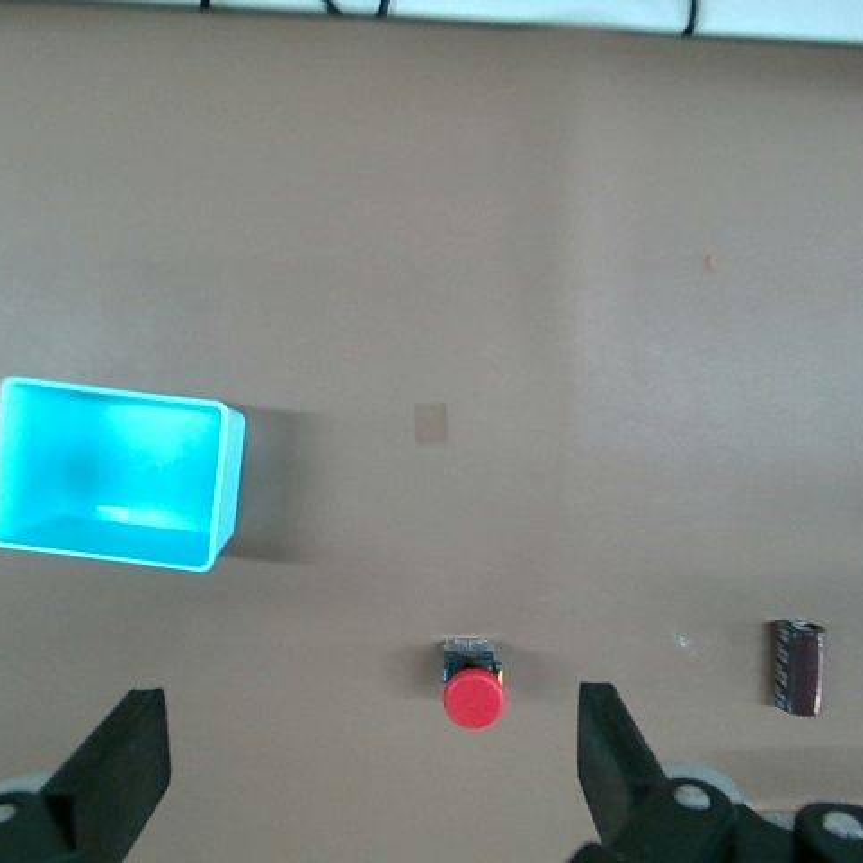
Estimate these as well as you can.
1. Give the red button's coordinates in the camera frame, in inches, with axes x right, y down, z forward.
1.3, 6.3, 17.2
